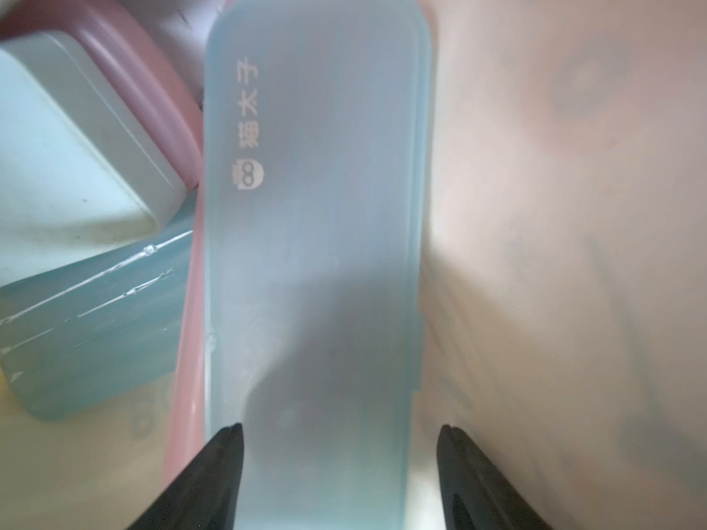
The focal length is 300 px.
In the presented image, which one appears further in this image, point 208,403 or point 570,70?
point 208,403

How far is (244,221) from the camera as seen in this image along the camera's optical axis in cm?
10.4

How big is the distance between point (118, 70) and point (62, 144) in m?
0.031

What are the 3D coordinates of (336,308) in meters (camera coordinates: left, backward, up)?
(0.006, -0.105, -0.015)

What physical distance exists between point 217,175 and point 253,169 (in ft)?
0.045

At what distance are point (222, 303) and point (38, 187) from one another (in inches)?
2.98

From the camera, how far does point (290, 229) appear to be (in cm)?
10.2

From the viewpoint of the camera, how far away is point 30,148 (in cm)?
9.4

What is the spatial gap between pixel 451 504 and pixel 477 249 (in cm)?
7.1

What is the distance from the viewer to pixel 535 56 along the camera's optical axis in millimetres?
93

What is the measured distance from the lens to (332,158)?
0.332 ft

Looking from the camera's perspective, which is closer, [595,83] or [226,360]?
[595,83]

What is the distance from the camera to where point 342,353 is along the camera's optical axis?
107 millimetres

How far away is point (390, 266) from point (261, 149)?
59 mm

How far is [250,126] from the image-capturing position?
4.01 inches

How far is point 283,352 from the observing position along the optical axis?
0.350 ft

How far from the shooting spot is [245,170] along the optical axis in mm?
102

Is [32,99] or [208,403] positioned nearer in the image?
[32,99]

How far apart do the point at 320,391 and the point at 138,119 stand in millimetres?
116

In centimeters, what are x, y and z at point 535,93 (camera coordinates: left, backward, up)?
(-5.4, -9.3, 4.8)

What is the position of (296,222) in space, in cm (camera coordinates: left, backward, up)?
(2.0, -10.2, 1.4)
